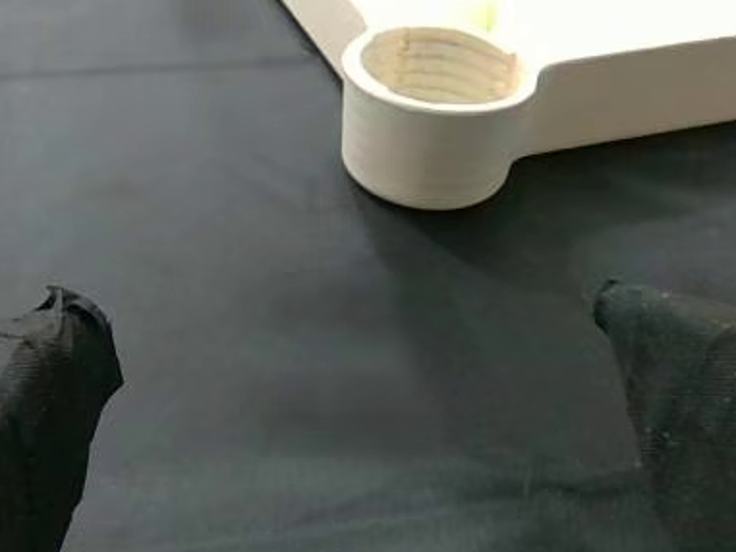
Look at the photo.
Q: Pick the farther one: point (715, 105) or the empty threaded corner socket located at (435, 112).
A: Point (715, 105)
Q: Which sits closer to the camera, point (702, 161) or point (51, 358), in this frame?
A: Point (51, 358)
Q: Between the empty threaded corner socket located at (435, 112) and point (715, 105), what's the distance? Report lengths in centimetres. Round it.
A: 12 cm
Q: Which is farther out, point (172, 429) or point (194, 110)?
A: Point (194, 110)
Q: From point (733, 43), how far is point (702, 161)? Report lengths in centimetres. Round it.
A: 4 cm
